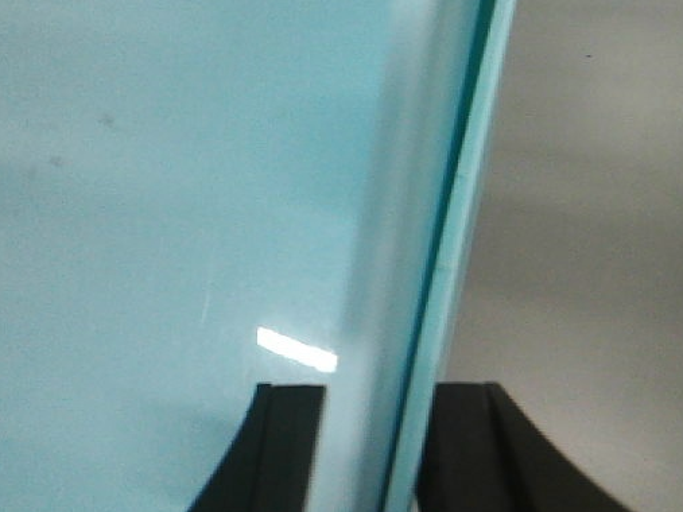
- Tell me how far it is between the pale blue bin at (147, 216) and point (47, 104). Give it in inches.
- 1.9 inches.
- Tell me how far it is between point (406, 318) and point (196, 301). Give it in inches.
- 4.7 inches.
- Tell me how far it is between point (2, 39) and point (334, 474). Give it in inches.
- 6.7 inches.
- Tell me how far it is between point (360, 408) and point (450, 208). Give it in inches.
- 1.7 inches.
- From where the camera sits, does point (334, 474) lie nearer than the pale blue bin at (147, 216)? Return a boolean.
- True
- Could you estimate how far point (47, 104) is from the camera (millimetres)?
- 220 millimetres.
